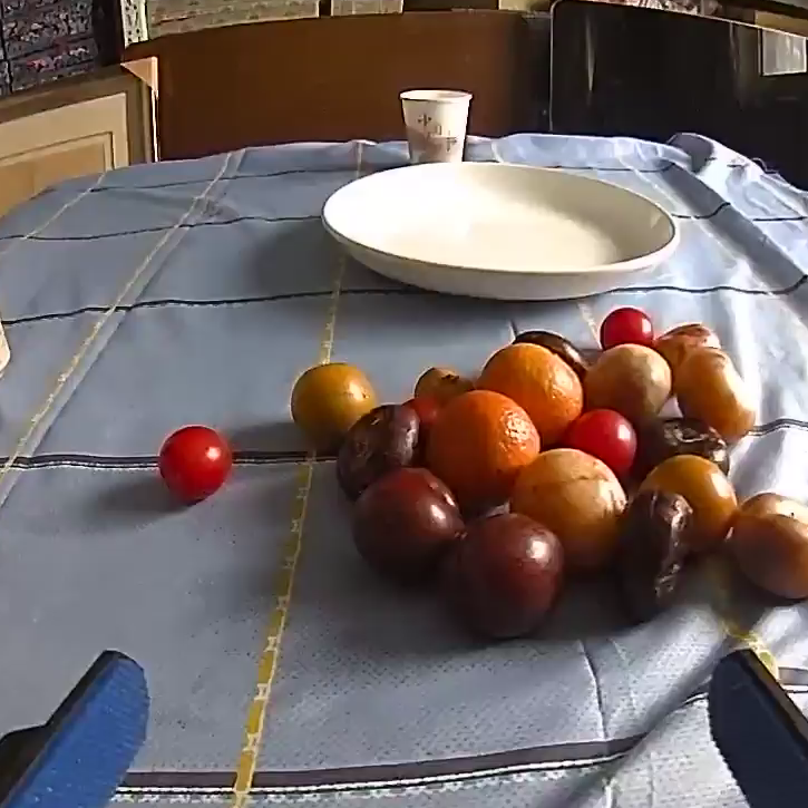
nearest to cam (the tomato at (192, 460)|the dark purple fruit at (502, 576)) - the dark purple fruit
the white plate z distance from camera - 20.3 inches
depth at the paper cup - 24.4 inches
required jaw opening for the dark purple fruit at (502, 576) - 1.4 inches
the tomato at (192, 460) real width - 1.2 inches
